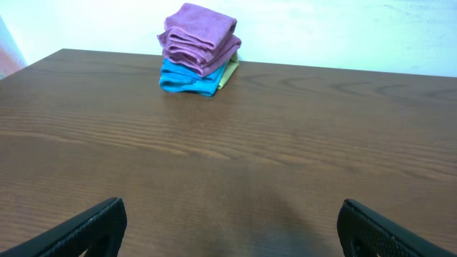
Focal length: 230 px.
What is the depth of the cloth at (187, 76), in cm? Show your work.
True span: about 11.7 cm
Endpoints: (161, 75), (220, 79)
Apparent span = sqrt((220 - 161)^2 + (79 - 75)^2) = 59 px
Distance = focal length * true span / apparent span = 230 * 11.7 / 59 = 45.6 cm
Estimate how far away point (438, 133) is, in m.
0.39
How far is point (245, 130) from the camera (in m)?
0.38
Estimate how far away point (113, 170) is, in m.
0.31
